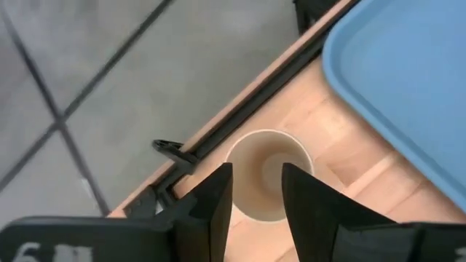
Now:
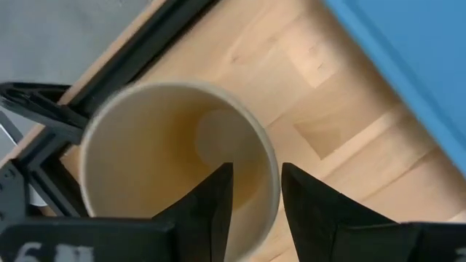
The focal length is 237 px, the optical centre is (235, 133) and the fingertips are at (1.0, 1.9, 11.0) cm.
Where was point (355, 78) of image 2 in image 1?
[363, 135]
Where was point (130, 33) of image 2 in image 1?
[231, 108]
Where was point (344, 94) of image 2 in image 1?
[357, 145]
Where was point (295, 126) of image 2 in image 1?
[327, 165]
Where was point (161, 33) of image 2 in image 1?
[245, 110]
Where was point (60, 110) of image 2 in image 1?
[184, 153]
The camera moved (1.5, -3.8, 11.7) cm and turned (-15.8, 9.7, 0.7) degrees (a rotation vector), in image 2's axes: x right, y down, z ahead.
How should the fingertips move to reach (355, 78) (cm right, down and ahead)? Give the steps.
In image 1: (363, 135)
Lens distortion: small
Without the rotation = (363, 135) rotated by (15.8, -9.7, -0.7) degrees = (318, 69)
Shift in x = 318 - 355 = -37 px
Pixels from centre = 318 - 235 = 83 px
Depth = (focal length * move right - pixels from centre * move ahead) / shift = (237 * 1.5 - 83 * 11.7) / (-37) = (355.5 - 971.1) / (-37) = -615.6 / (-37) = 16.6 cm
Right of the camera = (x - centre x) * depth / focal length = (355 - 235) * 16.6 / 237 = 8.4 cm
Down from the camera = (y - centre y) * depth / focal length = (78 - 133) * 16.6 / 237 = -3.9 cm
Offset = (right, down, depth) - fingertips = (8.4, -3.9, 16.6) - (1.0, 1.9, 11.0) = (7.4, -5.8, 5.6) cm
Between the fingers? no
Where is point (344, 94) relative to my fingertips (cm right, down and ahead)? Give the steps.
In image 1: (357, 145)
Lens distortion: small
Without the rotation = (357, 145) rotated by (15.8, -9.7, -0.7) degrees = (312, 79)
Shift in x = 312 - 344 = -32 px
Pixels from centre = 312 - 235 = 77 px
Depth = (focal length * move right - pixels from centre * move ahead) / shift = (237 * 1.5 - 77 * 11.7) / (-32) = (355.5 - 900.9) / (-32) = -545.4 / (-32) = 17.0 cm
Right of the camera = (x - centre x) * depth / focal length = (344 - 235) * 17.0 / 237 = 7.8 cm
Down from the camera = (y - centre y) * depth / focal length = (94 - 133) * 17.0 / 237 = -2.8 cm
Offset = (right, down, depth) - fingertips = (7.8, -2.8, 17.0) - (1.0, 1.9, 11.0) = (6.8, -4.7, 6.0) cm
Between the fingers? no
